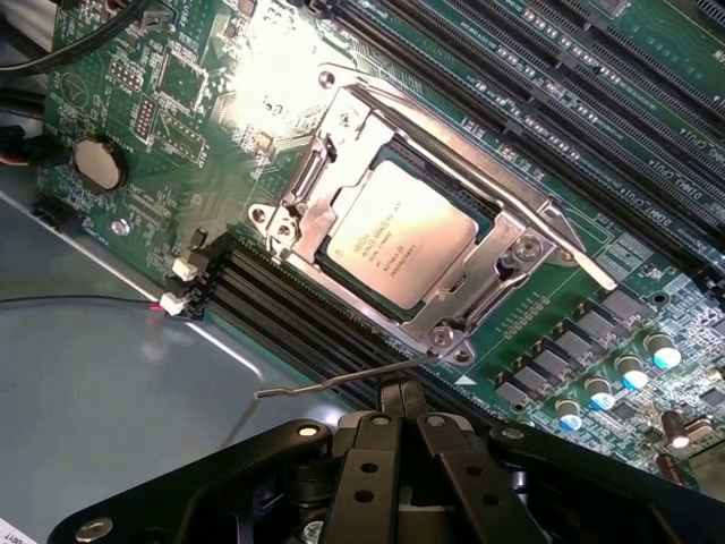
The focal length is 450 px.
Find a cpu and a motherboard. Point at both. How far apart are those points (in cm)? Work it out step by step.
Cpu: pixel (391, 238), depth ≈ 15.0 cm
Motherboard: pixel (171, 101), depth ≈ 15.9 cm
Gap across the image ≈ 9.3 cm
Depth gap = 15.9 - 15.0 = 0.9 cm
Distance = √(gap across the image² + depth gap²) = √(9.3² + 0.9²) = 9.3 cm
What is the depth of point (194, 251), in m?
0.162
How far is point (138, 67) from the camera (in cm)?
15.7
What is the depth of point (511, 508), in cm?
7.4
